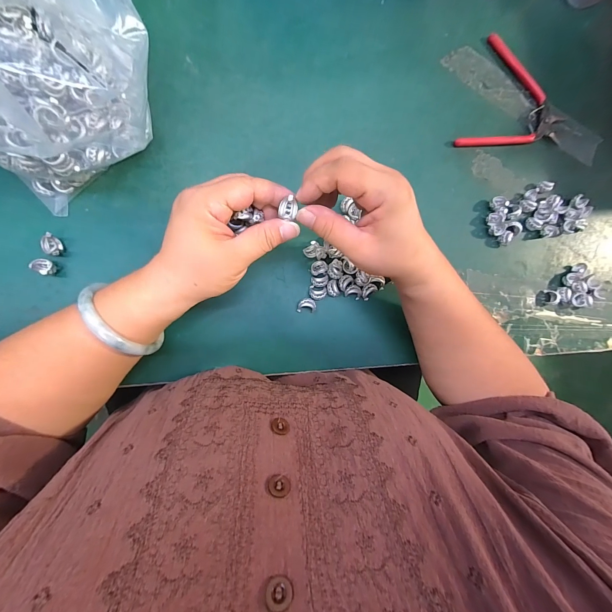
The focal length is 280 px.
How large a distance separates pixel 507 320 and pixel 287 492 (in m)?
0.314

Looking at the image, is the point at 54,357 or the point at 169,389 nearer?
the point at 54,357

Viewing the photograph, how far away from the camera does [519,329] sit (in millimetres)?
336

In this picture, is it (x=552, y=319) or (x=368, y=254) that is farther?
(x=552, y=319)

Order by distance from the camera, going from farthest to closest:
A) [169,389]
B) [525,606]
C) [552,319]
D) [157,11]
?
[552,319]
[157,11]
[169,389]
[525,606]

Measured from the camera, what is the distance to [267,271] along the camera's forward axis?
0.945 ft

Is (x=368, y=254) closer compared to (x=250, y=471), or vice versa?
(x=250, y=471)

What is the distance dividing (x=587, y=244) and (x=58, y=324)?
55.7 centimetres

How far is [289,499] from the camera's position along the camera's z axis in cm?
16.2

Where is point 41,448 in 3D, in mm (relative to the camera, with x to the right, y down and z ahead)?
(-184, 99, 194)

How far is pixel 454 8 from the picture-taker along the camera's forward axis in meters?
0.328

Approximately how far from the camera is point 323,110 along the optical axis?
0.986 feet

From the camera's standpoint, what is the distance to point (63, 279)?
0.846 feet

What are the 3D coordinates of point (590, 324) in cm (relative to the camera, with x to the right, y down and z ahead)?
(35.4, 2.3, 34.9)

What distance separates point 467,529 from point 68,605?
189 mm

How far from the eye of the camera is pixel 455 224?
32.3 cm

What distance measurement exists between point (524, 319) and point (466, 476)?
241mm

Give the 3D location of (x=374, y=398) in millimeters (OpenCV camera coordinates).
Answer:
(55, 75, 227)

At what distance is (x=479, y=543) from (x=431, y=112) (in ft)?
1.287

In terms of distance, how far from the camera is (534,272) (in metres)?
0.339

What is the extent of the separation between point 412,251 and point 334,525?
0.179m

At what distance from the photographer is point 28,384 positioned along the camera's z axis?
0.189m

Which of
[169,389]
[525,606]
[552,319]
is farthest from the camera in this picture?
[552,319]
